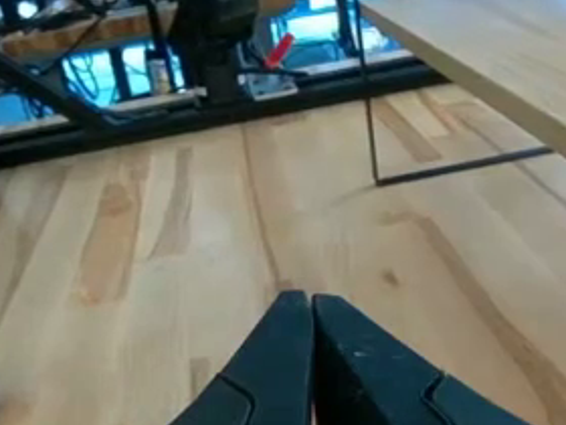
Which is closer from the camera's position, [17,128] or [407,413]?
[407,413]

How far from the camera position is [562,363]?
329 millimetres

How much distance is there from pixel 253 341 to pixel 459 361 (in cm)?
27.8

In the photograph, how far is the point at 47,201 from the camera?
2.050 ft

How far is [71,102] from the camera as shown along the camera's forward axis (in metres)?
0.719

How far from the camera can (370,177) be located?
559 mm

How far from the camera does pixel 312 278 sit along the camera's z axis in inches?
17.02

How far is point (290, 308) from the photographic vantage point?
0.325 feet

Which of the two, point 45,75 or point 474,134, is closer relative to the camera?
point 474,134

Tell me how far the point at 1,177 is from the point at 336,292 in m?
0.456

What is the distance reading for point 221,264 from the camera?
46.7 cm

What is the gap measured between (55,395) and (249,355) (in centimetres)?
32.0

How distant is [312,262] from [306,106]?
331 millimetres

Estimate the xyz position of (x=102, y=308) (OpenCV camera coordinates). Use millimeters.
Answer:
(-122, 64, 438)

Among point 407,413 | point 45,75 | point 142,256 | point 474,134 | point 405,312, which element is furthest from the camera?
point 45,75

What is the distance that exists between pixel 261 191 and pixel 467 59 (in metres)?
0.288

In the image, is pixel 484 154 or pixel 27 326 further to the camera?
pixel 484 154

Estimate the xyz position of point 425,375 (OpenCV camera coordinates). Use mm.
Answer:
(16, 19, 76)

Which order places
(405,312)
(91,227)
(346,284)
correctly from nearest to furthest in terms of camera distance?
(405,312) → (346,284) → (91,227)

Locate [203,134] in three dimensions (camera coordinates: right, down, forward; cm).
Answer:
(-8.8, -8.5, 72.5)

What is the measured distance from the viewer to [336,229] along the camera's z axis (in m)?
0.487

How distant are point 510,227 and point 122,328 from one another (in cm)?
26.5

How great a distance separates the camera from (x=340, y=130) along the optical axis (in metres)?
0.670
